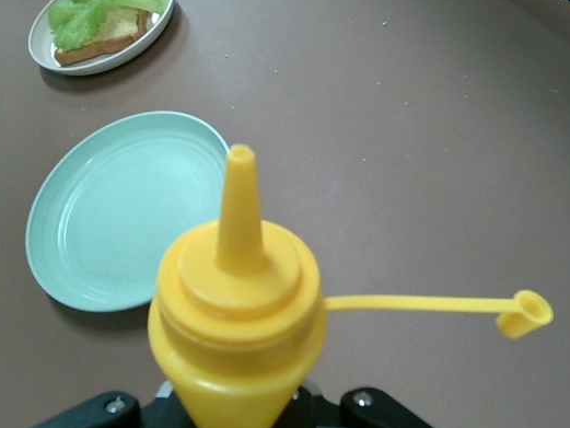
Question: Next, the distance between the spot at pixel <538, 243> and the yellow squeeze bottle at pixel <236, 317>. Give it in inches. Just the number.
Answer: 11.5

Question: Roughly how far is the spot at pixel <464, 424> from the spot at pixel <351, 119> in the actual scene, in inches? Just the number.
Answer: 10.1

Question: Roughly how far is the spot at pixel <241, 322> from the spot at pixel <219, 257> in the actual scene, in inches? Just the number.
Answer: 0.6

Question: Camera distance of the yellow squeeze bottle at pixel <236, 317>, in inches? Just the number.
Answer: 3.4

Question: Which of these two is further from the camera: the spot at pixel <538, 243>, the spot at pixel <127, 90>?
Answer: spot at pixel <127, 90>

